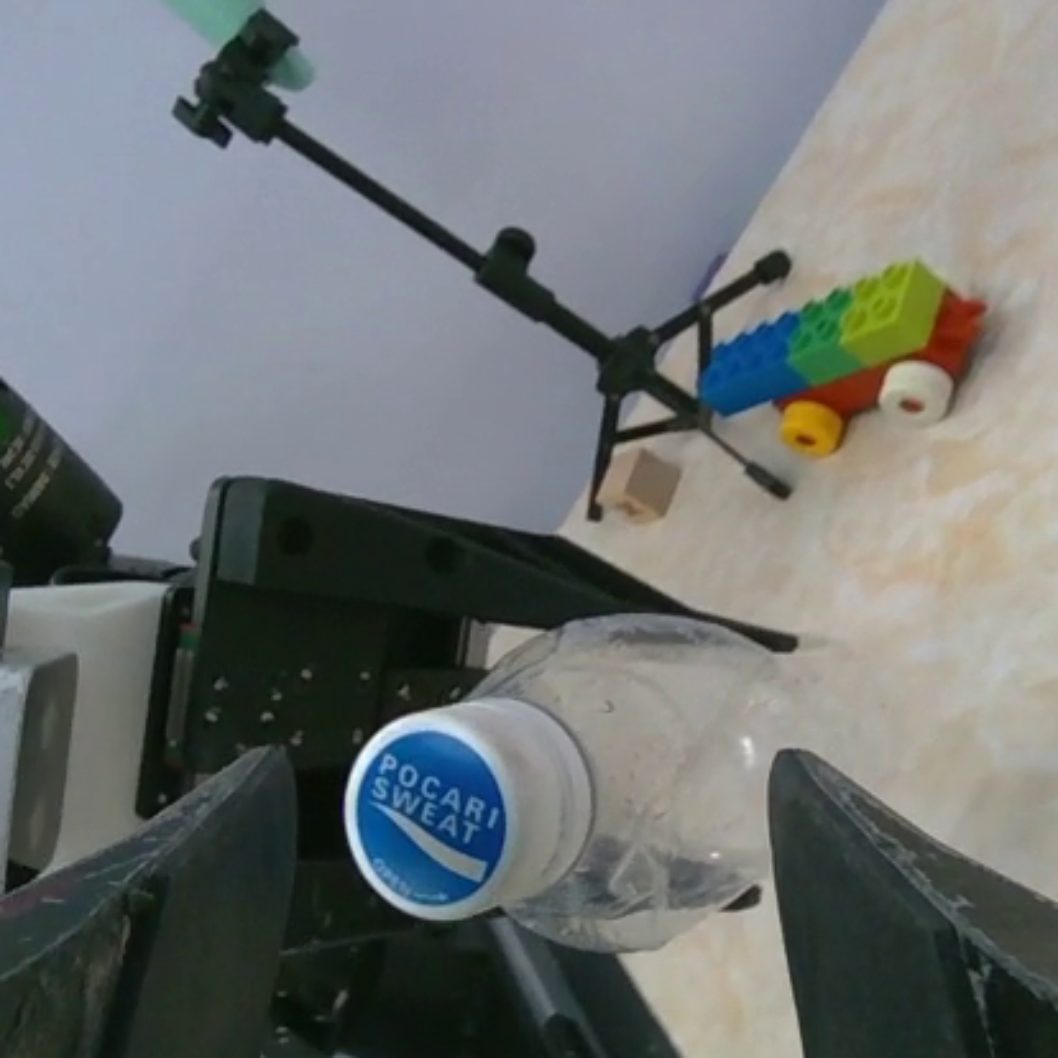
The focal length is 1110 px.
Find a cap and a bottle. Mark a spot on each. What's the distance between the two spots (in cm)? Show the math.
Cap: pixel (471, 785), depth ~ 15.1 cm
Bottle: pixel (560, 798), depth ~ 16.0 cm
Difference in the image plane ~ 1.3 cm
Depth difference = 16.0 - 15.1 = 0.9 cm
Straight-line distance = sqrt(difference in the image plane**2 + depth difference**2) = sqrt(1.3**2 + 0.9**2) = 1.6 cm
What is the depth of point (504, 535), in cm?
27.4
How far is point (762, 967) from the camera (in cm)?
39.2
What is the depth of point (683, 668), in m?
0.206
